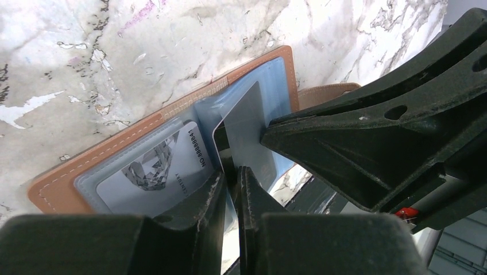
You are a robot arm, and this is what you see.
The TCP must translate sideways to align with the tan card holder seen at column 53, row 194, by 7 centimetres to the left.
